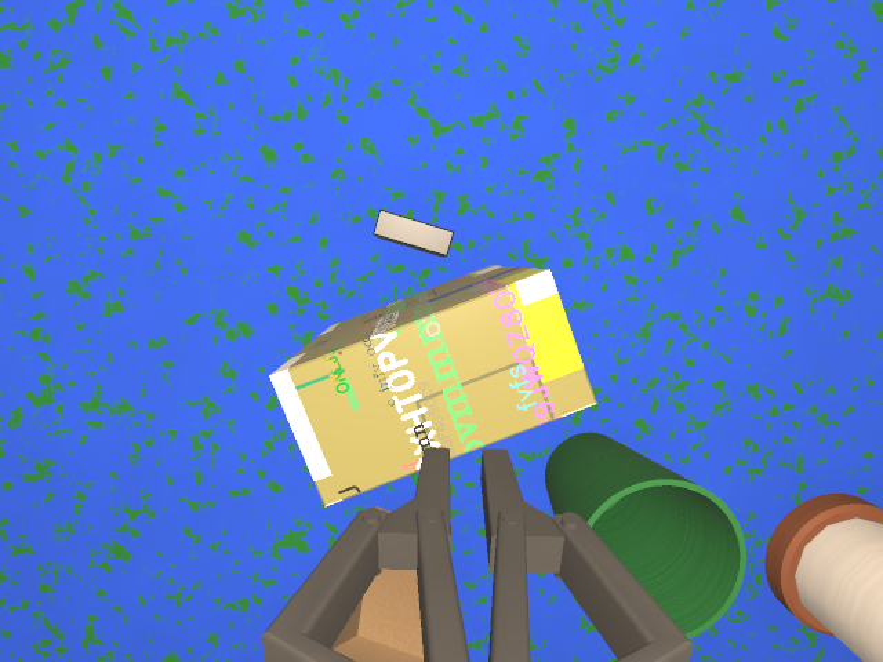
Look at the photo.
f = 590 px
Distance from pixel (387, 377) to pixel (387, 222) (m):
0.117
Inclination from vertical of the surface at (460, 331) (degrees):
90
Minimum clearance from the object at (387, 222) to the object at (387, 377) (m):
0.015
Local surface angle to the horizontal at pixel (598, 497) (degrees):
85
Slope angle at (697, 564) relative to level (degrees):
84
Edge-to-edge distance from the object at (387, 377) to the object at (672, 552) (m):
0.057
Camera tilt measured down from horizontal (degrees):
83
